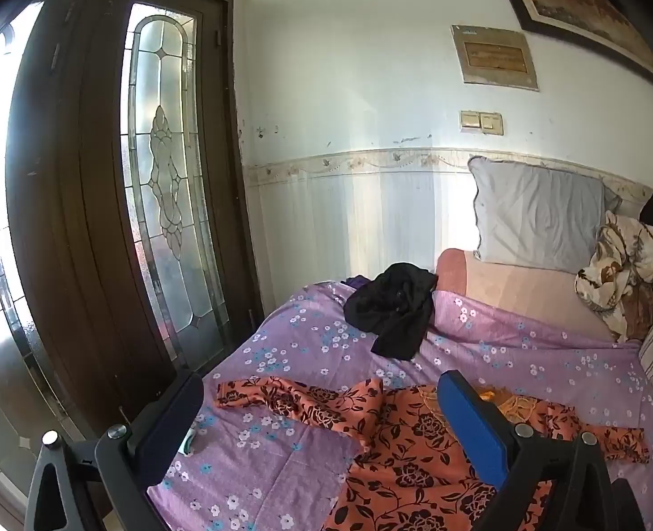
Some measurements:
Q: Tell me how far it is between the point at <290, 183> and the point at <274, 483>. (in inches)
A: 45.0 inches
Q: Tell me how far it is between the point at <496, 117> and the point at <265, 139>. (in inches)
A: 39.7 inches
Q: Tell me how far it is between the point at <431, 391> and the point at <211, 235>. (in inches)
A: 38.6 inches
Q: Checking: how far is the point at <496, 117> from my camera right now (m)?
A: 0.778 metres
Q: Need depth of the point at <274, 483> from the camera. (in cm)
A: 35.1 centimetres
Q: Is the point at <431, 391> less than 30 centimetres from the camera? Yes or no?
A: no
